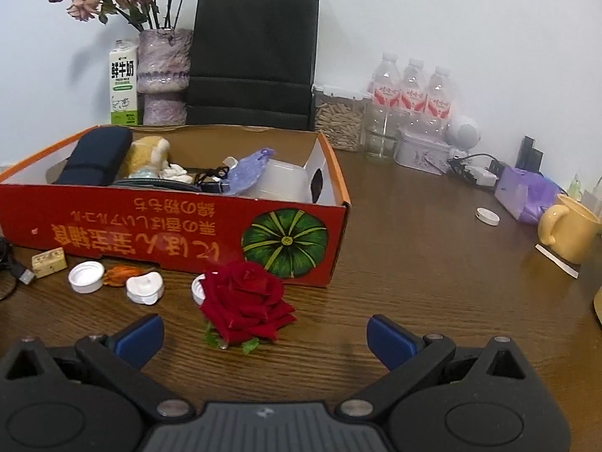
Prompt: Planning a pinch grasp on the red rose: how wide is it?
Response: 2.0in

Prompt: The red rose is how far from the camera?
Response: 7.2in

Prompt: How far into the scene is the dark pouch, counting from the camera?
Response: 11.2in

Prompt: Which of the table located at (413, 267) and the small tan block is at the greater distance from the camera?
Response: The table

Prompt: How far apart, point to point, are the red rose located at (246, 303) and the dark pouch located at (96, 157)?
Response: 9.1in

Prompt: Please determine how far apart the small tan block located at (48, 263) and the red box located at (165, 228) are.
Response: 4.5in

